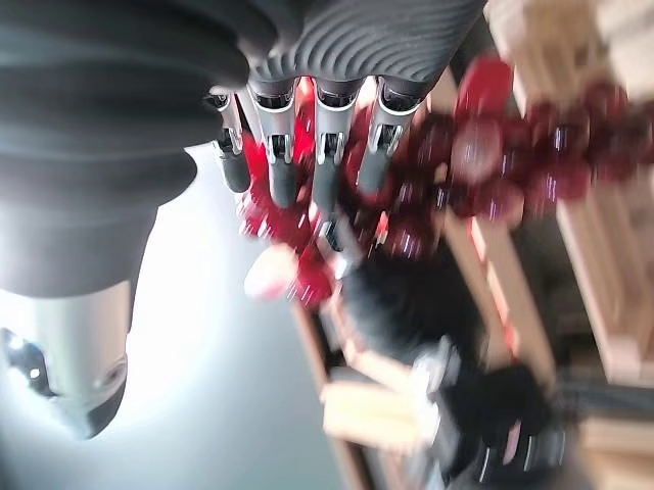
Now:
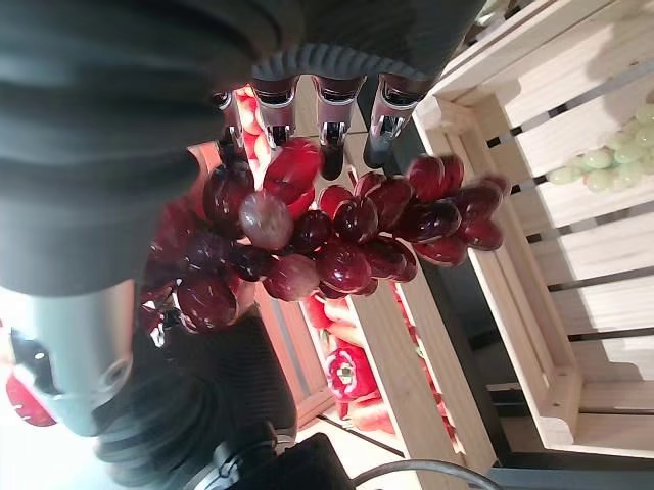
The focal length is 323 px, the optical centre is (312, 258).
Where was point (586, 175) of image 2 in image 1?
out of view
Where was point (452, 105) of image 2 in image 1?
[537, 18]
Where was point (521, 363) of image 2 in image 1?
[594, 289]
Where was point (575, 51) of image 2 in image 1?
out of view
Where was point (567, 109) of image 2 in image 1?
out of view
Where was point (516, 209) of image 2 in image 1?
hidden
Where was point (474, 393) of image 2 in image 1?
[541, 317]
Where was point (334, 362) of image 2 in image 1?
hidden
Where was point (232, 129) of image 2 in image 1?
on the gripper
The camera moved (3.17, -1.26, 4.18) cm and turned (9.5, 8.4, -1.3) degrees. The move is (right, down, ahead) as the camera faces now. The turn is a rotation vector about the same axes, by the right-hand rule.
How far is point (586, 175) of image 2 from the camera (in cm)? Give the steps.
Same point in image 1: out of view, so can't triangulate
Depth: about 40.0 cm
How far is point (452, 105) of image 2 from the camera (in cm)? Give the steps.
Same point in image 1: (537, 18)
Lens distortion: small
With the camera's turn undone = (537, 18) rotated by (-9.5, -8.4, 1.3) degrees = (460, 111)
Disparity in x = 460 - 452 = 8 px, too small to triangulate
Depth: about 41.6 cm
